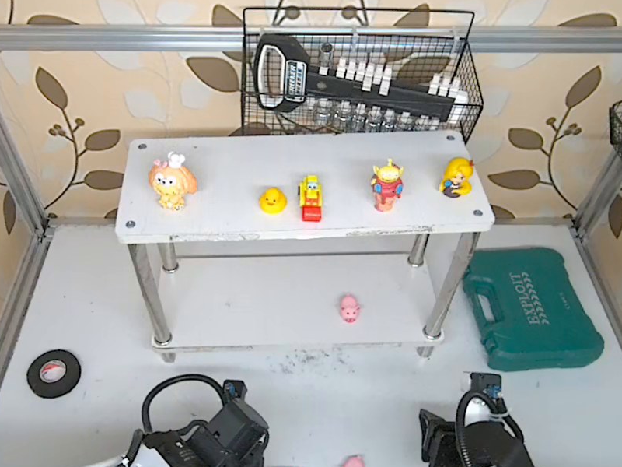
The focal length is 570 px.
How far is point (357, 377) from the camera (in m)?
0.984
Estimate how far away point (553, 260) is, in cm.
110.2
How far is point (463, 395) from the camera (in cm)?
65.2
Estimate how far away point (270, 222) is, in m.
0.745
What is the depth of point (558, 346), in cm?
96.7
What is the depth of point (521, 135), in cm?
109.4
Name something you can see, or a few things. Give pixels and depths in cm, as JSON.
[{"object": "yellow rubber duck", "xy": [273, 200], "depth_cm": 73.9}, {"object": "pink pig toy", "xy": [349, 309], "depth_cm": 97.6}, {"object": "yellow bear toy", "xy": [456, 181], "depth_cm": 76.1}, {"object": "yellow red toy car", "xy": [310, 189], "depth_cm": 75.0}, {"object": "alien figure toy", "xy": [387, 184], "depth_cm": 71.7}, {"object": "orange cat toy", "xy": [171, 183], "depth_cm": 72.2}]
